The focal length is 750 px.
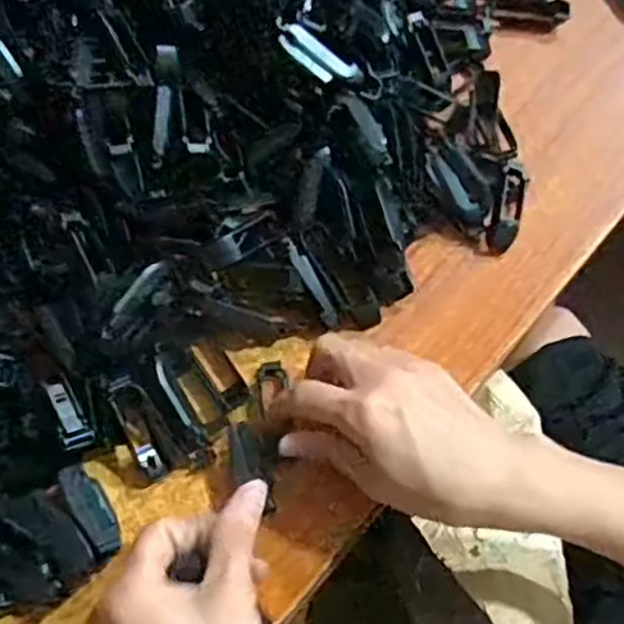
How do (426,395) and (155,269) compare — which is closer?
(426,395)

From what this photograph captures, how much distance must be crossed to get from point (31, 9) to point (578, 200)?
32.9 centimetres

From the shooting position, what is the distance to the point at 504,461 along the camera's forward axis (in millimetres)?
344

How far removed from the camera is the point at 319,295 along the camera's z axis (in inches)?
16.62

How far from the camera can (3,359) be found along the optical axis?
15.70 inches

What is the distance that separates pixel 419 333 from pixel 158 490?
0.166 metres

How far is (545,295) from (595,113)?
0.439 feet

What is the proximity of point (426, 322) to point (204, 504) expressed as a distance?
0.517 ft

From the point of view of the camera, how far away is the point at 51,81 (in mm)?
428

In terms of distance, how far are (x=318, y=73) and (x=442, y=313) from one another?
0.501ft

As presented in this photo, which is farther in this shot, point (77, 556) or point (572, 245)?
point (572, 245)

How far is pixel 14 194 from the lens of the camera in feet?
1.377

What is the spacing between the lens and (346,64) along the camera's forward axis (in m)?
0.424

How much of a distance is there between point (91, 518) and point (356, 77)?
0.276m

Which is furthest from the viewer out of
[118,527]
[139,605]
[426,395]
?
[118,527]

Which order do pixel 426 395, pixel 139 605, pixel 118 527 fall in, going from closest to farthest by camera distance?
pixel 139 605 < pixel 426 395 < pixel 118 527

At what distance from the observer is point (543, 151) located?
18.25 inches

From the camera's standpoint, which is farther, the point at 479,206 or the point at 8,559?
the point at 479,206

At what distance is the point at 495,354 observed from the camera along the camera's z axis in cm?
41.9

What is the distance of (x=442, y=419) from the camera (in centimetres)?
34.8

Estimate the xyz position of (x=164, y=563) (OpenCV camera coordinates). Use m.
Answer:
(-0.062, 0.109, 0.334)

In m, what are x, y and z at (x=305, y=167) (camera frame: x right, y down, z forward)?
(-0.002, -0.081, 0.424)

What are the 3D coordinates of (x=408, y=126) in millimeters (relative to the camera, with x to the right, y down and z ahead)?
(57, -109, 438)
